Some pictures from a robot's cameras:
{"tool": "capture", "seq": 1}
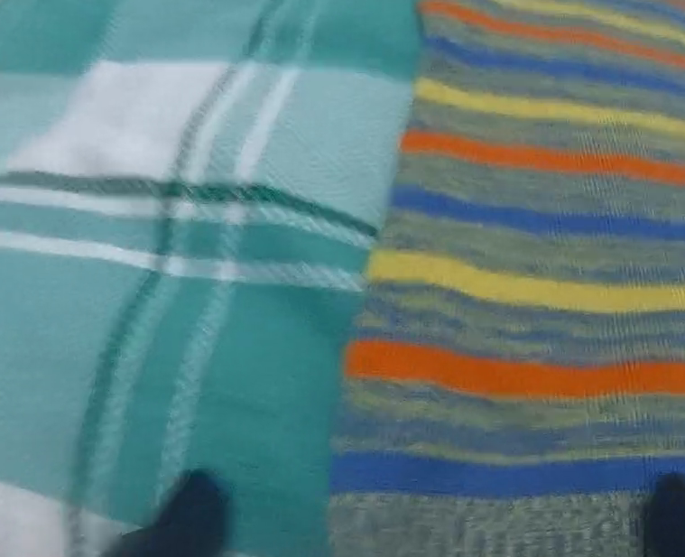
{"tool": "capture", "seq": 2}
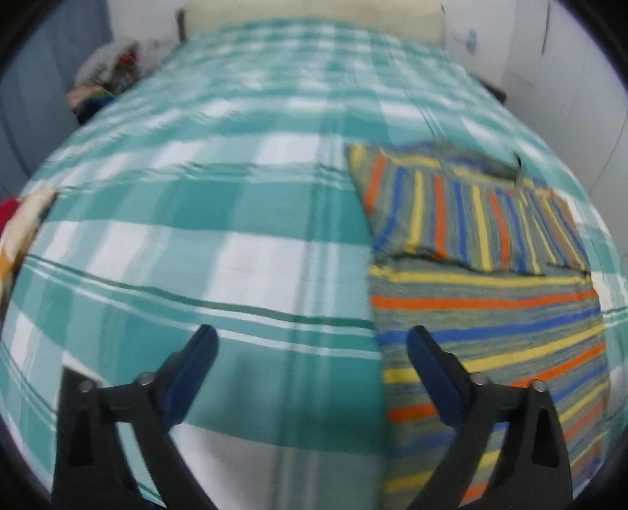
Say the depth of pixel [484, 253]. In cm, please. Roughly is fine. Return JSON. {"result_cm": 20}
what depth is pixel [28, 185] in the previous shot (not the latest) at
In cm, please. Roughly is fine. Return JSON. {"result_cm": 17}
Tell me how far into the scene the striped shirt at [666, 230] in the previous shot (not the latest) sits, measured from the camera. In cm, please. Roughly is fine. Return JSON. {"result_cm": 15}
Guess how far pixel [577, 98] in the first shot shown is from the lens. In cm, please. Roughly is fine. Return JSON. {"result_cm": 19}
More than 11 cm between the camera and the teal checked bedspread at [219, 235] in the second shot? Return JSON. {"result": true}
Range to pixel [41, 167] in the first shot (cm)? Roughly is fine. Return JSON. {"result_cm": 18}
